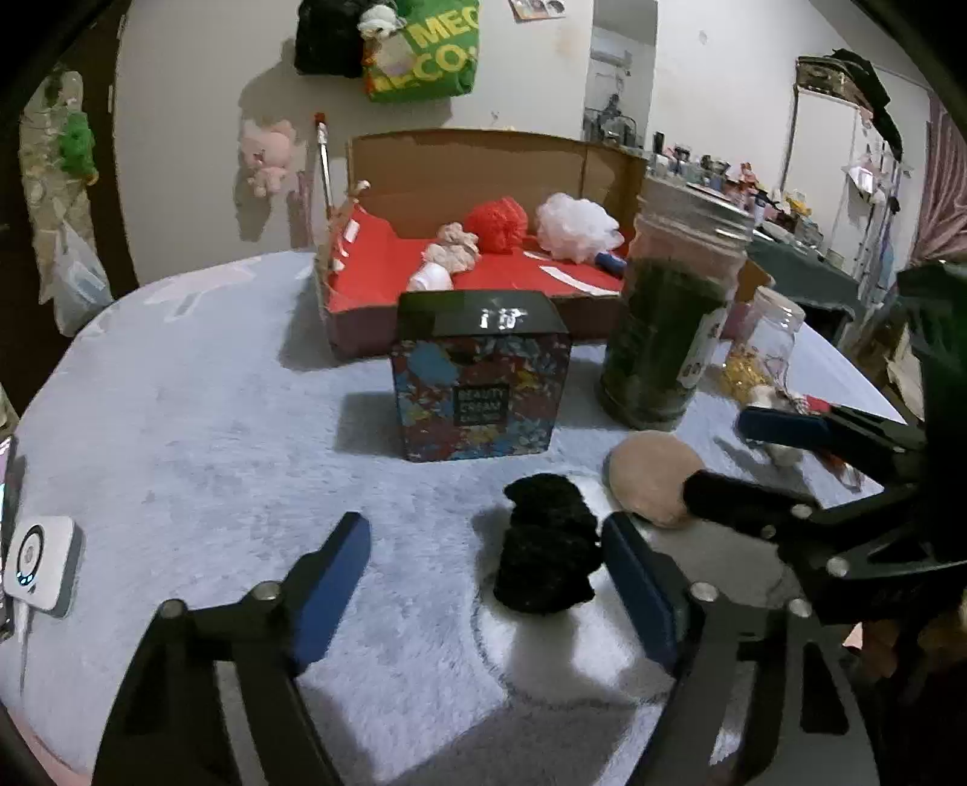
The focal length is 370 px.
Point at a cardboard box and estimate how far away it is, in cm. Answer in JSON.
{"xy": [478, 358], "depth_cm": 13.3}
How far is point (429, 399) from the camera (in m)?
0.143
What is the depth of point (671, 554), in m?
0.134
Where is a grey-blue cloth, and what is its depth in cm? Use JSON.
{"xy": [199, 429], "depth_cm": 16.5}
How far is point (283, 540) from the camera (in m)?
0.127
